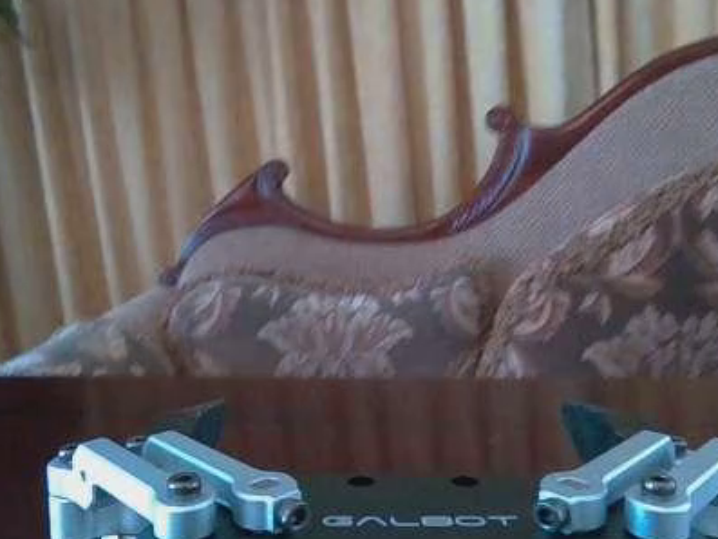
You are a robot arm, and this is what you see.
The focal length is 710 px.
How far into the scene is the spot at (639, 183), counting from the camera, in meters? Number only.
1.436
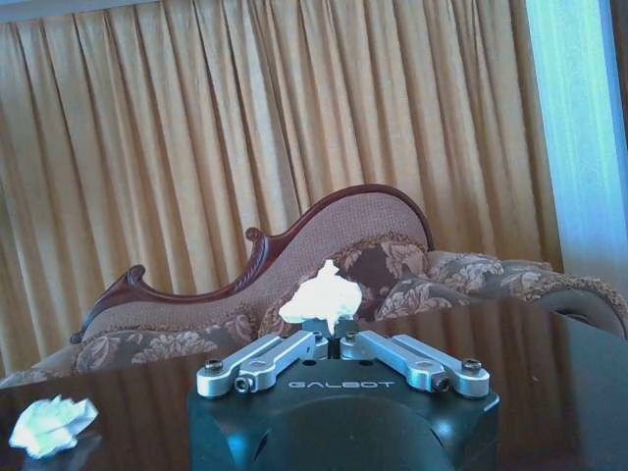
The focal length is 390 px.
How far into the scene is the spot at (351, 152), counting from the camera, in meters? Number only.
2.264
